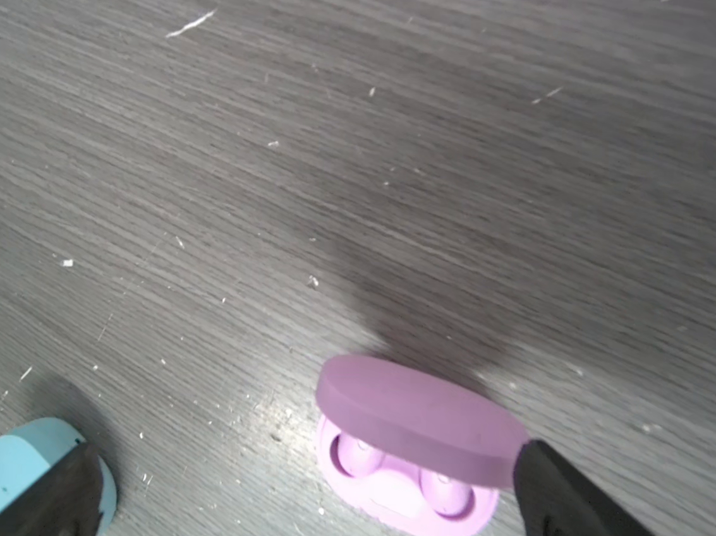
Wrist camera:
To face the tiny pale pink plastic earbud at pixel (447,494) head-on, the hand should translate 38 mm right and 36 mm down.
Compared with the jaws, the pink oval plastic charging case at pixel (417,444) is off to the right.
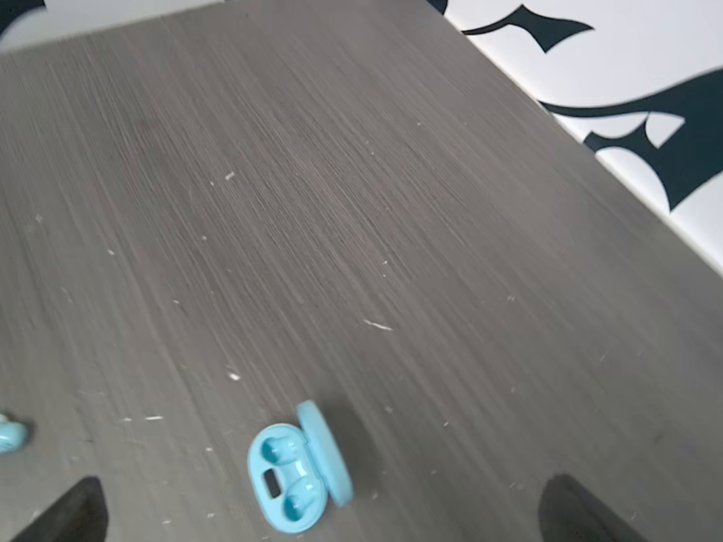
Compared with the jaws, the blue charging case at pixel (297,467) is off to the left.
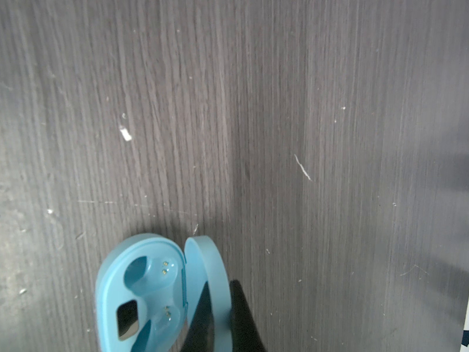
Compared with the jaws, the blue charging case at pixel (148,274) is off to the left.
